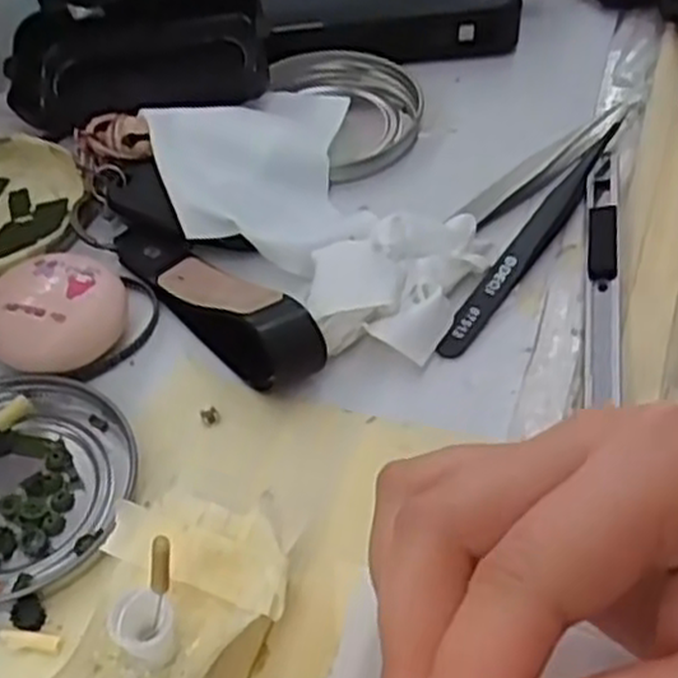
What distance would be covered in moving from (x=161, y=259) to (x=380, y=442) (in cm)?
11.2

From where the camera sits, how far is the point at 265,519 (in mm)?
223

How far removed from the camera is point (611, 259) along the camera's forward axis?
12.20 inches

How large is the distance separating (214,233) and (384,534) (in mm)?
168

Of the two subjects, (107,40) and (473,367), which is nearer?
(473,367)

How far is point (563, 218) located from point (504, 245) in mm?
28

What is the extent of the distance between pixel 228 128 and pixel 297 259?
7.3 centimetres

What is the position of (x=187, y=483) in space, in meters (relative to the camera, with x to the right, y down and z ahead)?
(-0.047, 0.045, 0.271)

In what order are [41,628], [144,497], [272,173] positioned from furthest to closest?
1. [272,173]
2. [144,497]
3. [41,628]

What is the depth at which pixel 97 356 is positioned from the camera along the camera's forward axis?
0.965 feet

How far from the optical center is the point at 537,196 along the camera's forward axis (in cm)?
34.3

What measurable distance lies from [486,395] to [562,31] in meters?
0.230

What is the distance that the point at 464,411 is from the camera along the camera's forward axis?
0.283 metres

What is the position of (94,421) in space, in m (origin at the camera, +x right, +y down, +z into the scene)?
(-0.080, 0.027, 0.286)

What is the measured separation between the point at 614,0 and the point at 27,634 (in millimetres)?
383

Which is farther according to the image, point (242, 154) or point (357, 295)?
point (242, 154)

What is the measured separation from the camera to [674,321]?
29.7cm

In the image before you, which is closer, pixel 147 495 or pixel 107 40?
pixel 147 495

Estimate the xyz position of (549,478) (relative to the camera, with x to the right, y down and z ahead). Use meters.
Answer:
(0.041, 0.027, 0.172)

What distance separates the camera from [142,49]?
1.322 feet

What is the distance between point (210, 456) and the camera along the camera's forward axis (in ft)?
0.906

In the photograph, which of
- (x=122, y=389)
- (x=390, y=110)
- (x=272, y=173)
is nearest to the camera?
(x=122, y=389)

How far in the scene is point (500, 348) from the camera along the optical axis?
299mm
